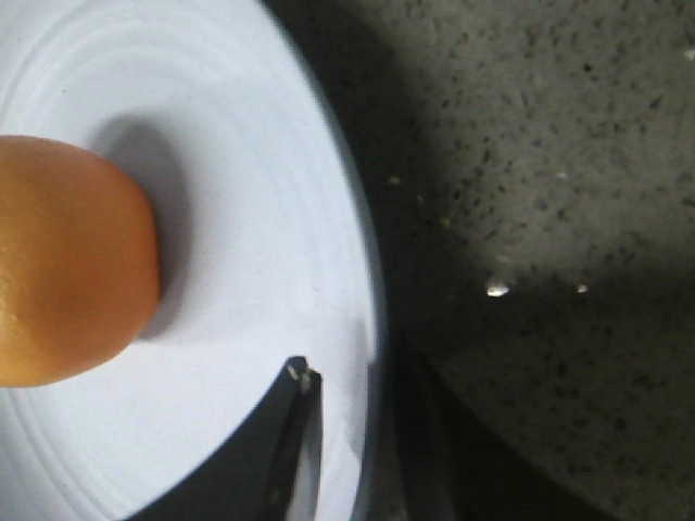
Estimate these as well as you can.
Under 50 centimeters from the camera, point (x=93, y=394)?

Yes.

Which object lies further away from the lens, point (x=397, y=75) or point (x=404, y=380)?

point (x=397, y=75)

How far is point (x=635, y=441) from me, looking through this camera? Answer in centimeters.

11.1

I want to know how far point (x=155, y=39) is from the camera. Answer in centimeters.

16.3

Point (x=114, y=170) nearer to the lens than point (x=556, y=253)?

No.

